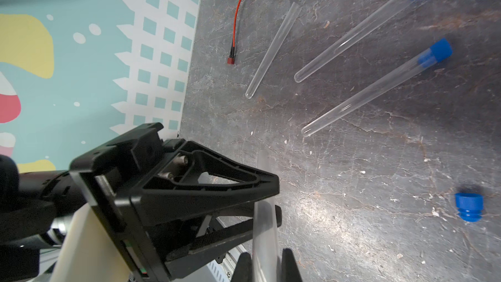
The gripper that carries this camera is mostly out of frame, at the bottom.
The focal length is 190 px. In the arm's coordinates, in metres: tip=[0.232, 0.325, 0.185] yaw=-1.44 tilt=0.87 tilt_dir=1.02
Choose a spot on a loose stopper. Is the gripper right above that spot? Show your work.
Loose stopper: pixel (468, 207)
Spot straight below the gripper: (361, 211)
Gap right in the image ≈ 0.085 m
Gap up in the image ≈ 0.018 m
Image right, in the arm's axes = (cos(yaw), sin(yaw)) = (cos(-1.44), sin(-1.44)) = (0.130, -0.991)
Image up, in the arm's axes = (-sin(yaw), cos(yaw)) = (0.991, 0.130)
Move = gap right × image right + gap up × image up = 0.085 × (0.130, -0.991) + 0.018 × (0.991, 0.130) = (0.029, -0.082) m
Target = tip + move = (0.232, 0.325) + (0.029, -0.082) = (0.261, 0.243) m
Length of the move = √(0.029² + (-0.082)²) = 0.087 m
Lined up (within 0.02 m)? 0.087 ≥ 0.02, so no
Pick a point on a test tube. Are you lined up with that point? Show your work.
Test tube: pixel (264, 230)
Spot straight below the gripper: (361, 211)
Gap right in the image ≈ -0.003 m
Gap up in the image ≈ 0.017 m (measured parallel to the ground, though from here the point appears below the landing spot)
Image right, in the arm's axes = (cos(yaw), sin(yaw)) = (cos(-1.44), sin(-1.44)) = (0.130, -0.991)
Image up, in the arm's axes = (-sin(yaw), cos(yaw)) = (0.991, 0.130)
Move = gap right × image right + gap up × image up = -0.003 × (0.130, -0.991) + 0.017 × (0.991, 0.130) = (0.016, 0.005) m
Target = tip + move = (0.232, 0.325) + (0.016, 0.005) = (0.248, 0.330) m
Length of the move = √(0.016² + 0.005²) = 0.017 m
Lined up (within 0.02 m)? 0.017 < 0.02, so yes
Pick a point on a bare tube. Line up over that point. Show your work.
Bare tube: pixel (273, 48)
Spot straight below the gripper: (361, 211)
Gap right in the image ≈ -0.131 m
Gap up in the image ≈ 0.236 m
Image right, in the arm's axes = (cos(yaw), sin(yaw)) = (cos(-1.44), sin(-1.44)) = (0.130, -0.991)
Image up, in the arm's axes = (-sin(yaw), cos(yaw)) = (0.991, 0.130)
Move = gap right × image right + gap up × image up = -0.131 × (0.130, -0.991) + 0.236 × (0.991, 0.130) = (0.217, 0.161) m
Target = tip + move = (0.232, 0.325) + (0.217, 0.161) = (0.449, 0.486) m
Length of the move = √(0.217² + 0.161²) = 0.270 m
Lined up before moving (within 0.02 m)? 0.270 ≥ 0.02, so no
